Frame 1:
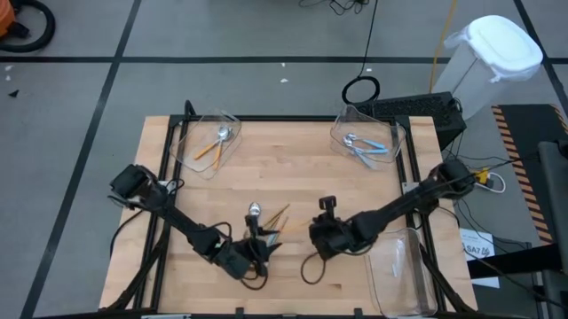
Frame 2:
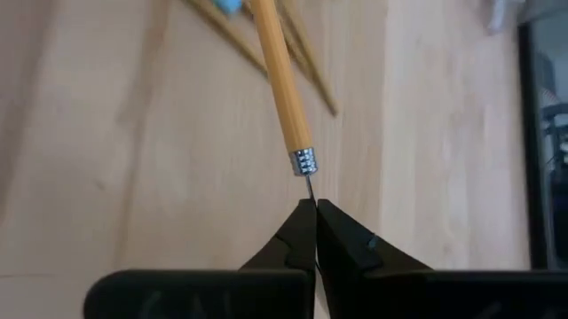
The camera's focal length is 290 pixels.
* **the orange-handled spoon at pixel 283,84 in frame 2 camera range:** 10.3cm.
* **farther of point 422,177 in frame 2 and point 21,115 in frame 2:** Point 422,177 in frame 2.
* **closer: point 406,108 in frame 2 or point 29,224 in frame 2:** Point 29,224 in frame 2.
